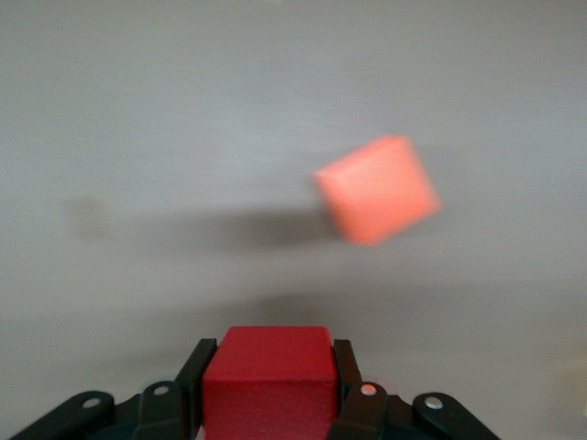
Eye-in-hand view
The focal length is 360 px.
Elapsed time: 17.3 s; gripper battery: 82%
[request] In this picture, how far from the camera is the orange cube seen at (378,190)? A rough figure will do.
[reply] Seen from the camera, the orange cube seen at (378,190) lies at a depth of 0.22 m.
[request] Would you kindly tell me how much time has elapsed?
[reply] 17.3 s
[request] What's the depth to the spot at pixel (56,280)? A rough figure will do.
[reply] The distance between the lens and the spot at pixel (56,280) is 0.25 m.
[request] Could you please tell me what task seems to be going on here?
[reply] Moving blocks with a gripper
[request] From where the camera is, is the spot at pixel (267,293) the more distant one compared to the deep red block seen at (267,380)?
[reply] Yep
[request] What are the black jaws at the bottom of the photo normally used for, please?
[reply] They are normally used for grasping and holding objects.
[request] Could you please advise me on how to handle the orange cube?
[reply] Line the fingers up with two opposite faces, since it sits at an angle, and then close them gently.
